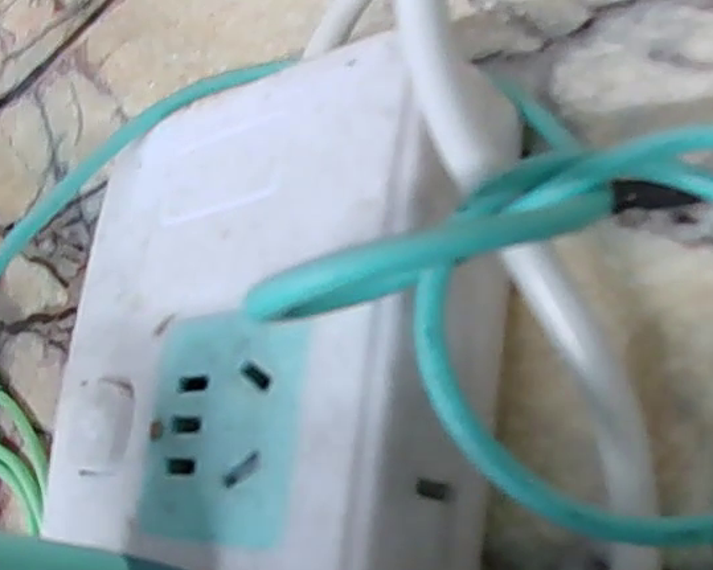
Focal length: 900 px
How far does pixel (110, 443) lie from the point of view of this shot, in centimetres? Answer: Around 14.0 cm
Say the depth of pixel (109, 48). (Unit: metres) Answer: Around 0.274 m
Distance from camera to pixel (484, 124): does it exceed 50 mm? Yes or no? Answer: Yes
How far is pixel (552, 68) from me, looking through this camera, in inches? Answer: Around 5.8 in
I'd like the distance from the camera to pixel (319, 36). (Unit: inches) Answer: Around 7.2 in
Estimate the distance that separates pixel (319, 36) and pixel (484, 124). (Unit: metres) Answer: Around 0.075 m
